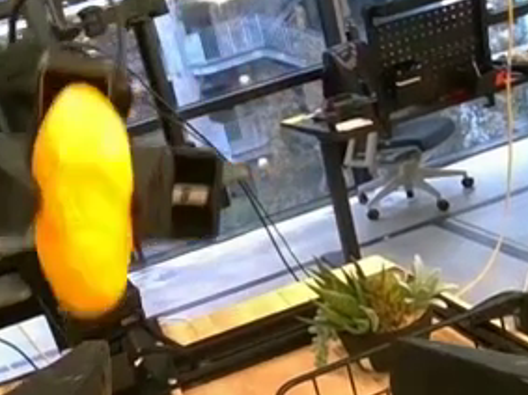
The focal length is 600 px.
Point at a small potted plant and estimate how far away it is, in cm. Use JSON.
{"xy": [370, 306], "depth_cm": 58.4}
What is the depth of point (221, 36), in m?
3.538
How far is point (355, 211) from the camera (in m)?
3.712
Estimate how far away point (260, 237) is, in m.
3.738
